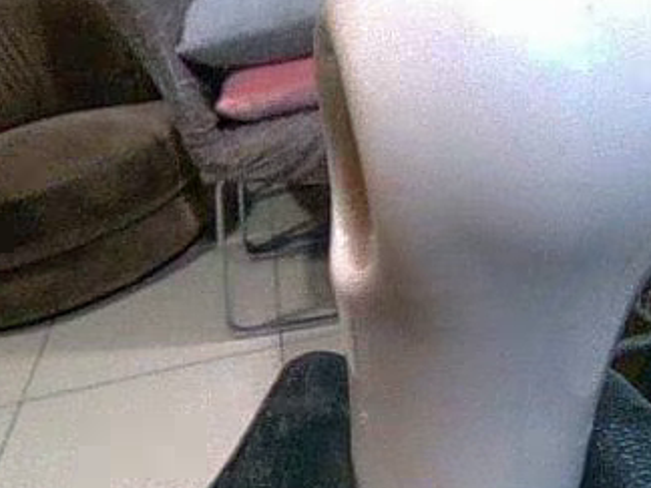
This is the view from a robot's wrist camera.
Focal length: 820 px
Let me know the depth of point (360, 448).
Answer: Close to 6.5 cm.
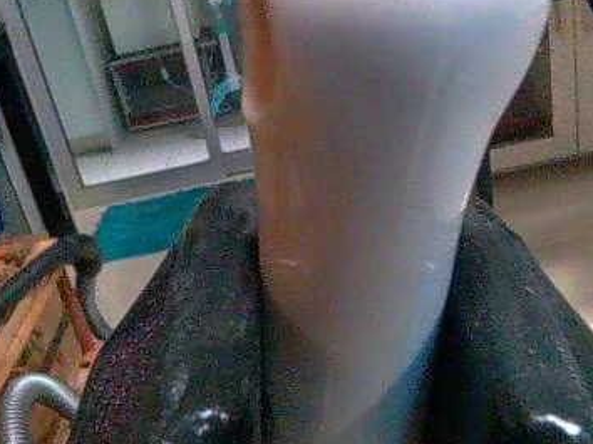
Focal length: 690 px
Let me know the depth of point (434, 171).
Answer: Close to 5.9 cm.
